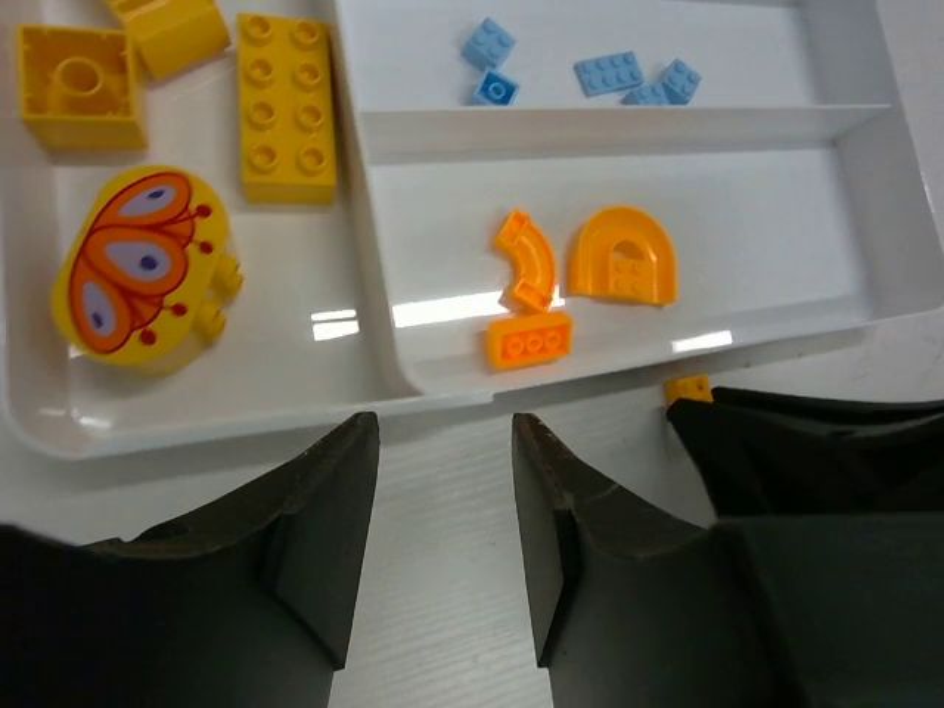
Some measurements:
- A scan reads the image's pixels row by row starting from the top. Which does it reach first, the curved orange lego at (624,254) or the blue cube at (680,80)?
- The blue cube.
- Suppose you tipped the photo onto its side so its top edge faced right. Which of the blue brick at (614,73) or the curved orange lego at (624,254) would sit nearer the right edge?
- The blue brick.
